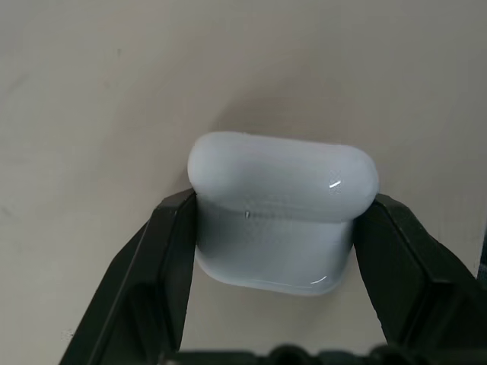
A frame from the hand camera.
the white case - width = 4.5 cm
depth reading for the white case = 8.5 cm
